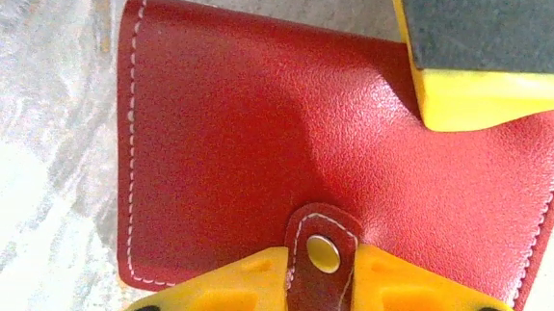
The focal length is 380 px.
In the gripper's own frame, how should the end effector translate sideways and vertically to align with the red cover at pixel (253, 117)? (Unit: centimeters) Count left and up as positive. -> (1.5, 3.7)
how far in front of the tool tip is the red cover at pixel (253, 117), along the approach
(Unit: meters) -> 0.008
